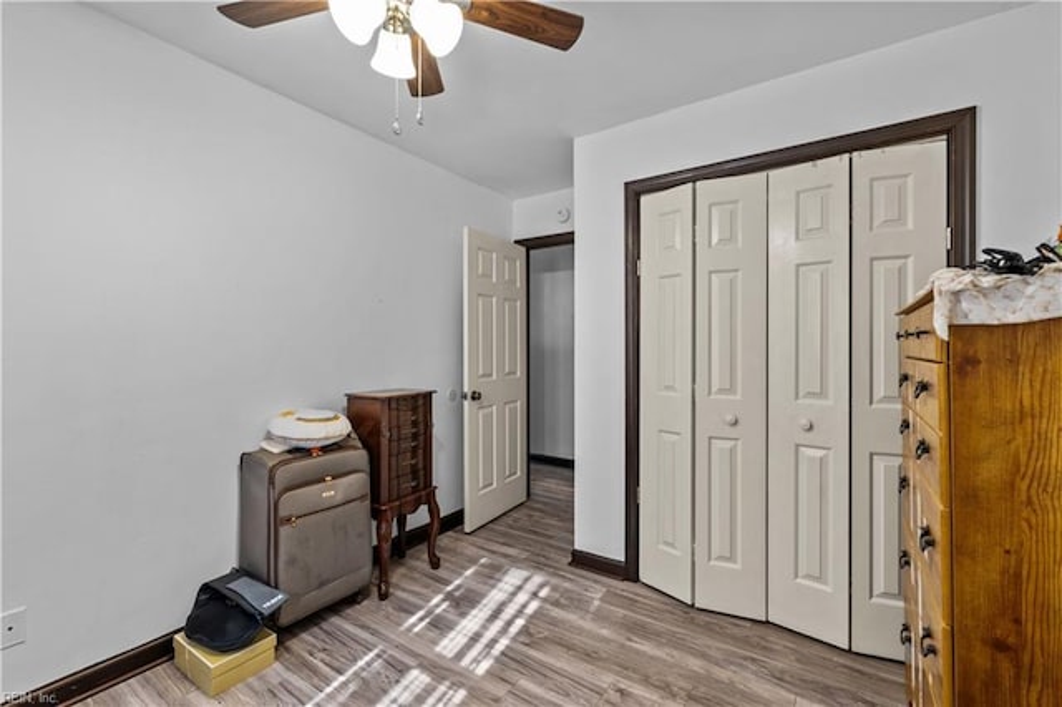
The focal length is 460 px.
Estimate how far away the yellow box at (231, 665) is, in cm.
177.1
